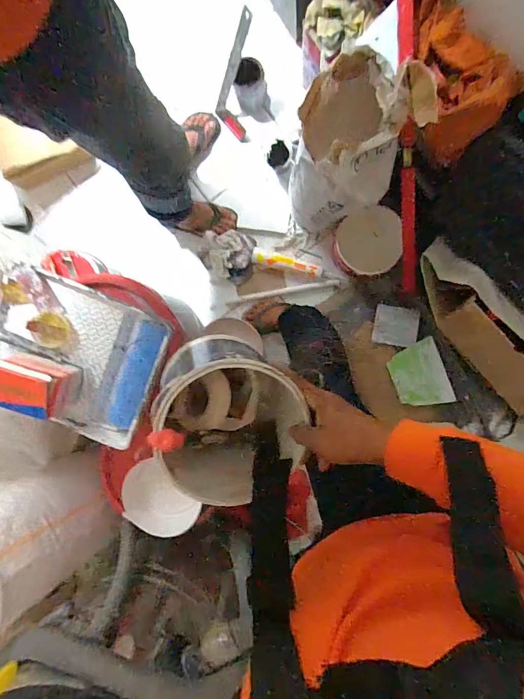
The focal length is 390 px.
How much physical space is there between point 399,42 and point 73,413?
3.180ft

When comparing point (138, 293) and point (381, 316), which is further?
point (381, 316)

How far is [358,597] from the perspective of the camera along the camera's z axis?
33.7 centimetres

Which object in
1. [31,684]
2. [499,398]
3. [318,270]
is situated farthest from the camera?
[318,270]

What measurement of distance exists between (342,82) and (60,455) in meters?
0.953

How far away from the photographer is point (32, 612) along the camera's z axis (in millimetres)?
776

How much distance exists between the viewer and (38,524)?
0.765 m

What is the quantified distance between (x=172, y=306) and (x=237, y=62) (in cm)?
63.8

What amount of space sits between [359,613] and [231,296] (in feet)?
3.065

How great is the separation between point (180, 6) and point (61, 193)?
1.980 ft

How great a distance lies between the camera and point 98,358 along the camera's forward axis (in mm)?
818

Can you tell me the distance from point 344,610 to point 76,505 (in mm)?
768

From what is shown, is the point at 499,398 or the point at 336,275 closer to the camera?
the point at 499,398

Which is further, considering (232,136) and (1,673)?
(232,136)

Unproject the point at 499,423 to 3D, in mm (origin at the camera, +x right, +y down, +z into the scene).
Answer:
(535, 167, 879)

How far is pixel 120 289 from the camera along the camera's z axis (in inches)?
32.97

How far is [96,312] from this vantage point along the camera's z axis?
31.45 inches

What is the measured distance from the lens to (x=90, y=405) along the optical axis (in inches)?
32.74

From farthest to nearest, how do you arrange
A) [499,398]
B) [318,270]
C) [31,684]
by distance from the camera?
[318,270]
[499,398]
[31,684]

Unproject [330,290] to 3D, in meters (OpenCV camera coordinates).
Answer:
(0.198, -0.170, 1.131)

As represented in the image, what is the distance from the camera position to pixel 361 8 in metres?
0.820

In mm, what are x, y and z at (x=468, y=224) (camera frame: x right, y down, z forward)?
(428, -260, 811)

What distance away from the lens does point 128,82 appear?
631mm
